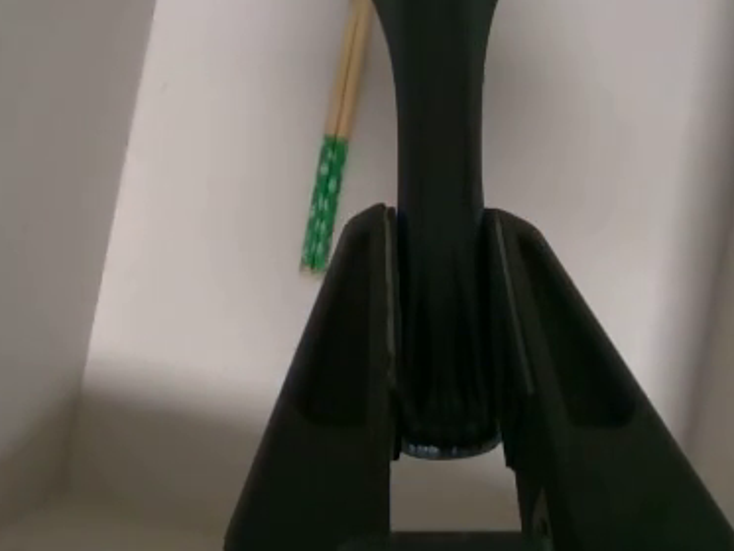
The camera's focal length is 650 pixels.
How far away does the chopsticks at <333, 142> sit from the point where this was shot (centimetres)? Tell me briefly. Looks like 34.9 cm.
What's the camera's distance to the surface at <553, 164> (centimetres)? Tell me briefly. Maybe 33.9 cm.
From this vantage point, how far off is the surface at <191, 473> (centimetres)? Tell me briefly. Close to 36.6 cm.
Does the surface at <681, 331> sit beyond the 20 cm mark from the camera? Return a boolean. True
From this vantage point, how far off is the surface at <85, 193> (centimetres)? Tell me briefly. About 34.2 cm from the camera.
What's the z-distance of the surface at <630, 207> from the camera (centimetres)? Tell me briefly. The depth is 33.5 cm.
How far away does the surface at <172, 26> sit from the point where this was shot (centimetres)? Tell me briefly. I'd say 35.6 cm.
